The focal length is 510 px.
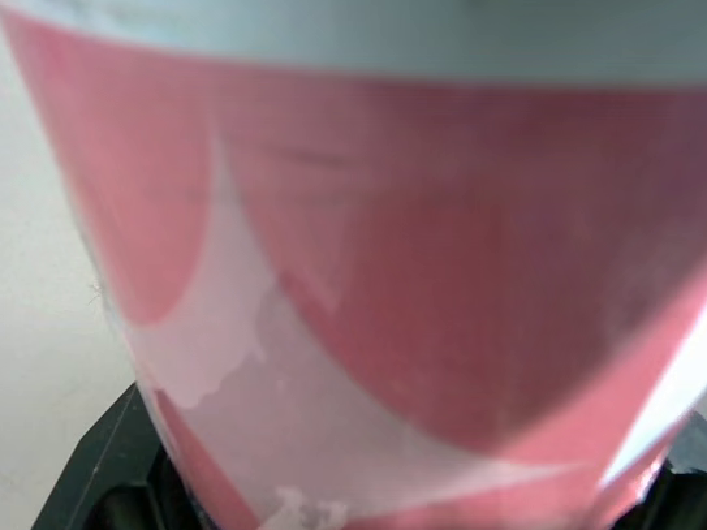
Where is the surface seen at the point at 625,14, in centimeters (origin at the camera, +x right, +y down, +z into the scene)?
(3.7, -3.4, 7.1)

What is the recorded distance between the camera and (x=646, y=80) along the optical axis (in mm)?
66

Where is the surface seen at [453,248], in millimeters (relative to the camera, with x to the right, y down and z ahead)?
(9, -2, 48)

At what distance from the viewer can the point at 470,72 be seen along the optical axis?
0.062 metres

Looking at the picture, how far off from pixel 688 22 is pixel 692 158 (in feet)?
0.119

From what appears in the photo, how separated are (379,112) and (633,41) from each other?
0.042 m

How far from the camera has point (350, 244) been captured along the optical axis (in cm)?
4.8

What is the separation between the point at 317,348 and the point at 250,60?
3.1cm

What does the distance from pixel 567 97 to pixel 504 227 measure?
1.7cm

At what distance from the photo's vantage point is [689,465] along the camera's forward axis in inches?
2.42

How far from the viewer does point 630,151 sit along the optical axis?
5.5cm

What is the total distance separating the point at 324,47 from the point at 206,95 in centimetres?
1.4

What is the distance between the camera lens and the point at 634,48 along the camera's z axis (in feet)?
0.226

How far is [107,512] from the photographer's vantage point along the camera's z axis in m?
0.060

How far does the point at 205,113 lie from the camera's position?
0.170ft

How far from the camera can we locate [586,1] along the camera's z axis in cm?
6.9

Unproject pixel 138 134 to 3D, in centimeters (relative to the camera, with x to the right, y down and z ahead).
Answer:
(-2.3, -1.4, 5.4)
